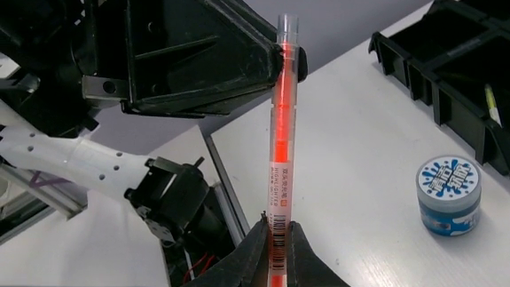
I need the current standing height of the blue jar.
about 7.0 cm

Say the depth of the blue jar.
about 35.6 cm

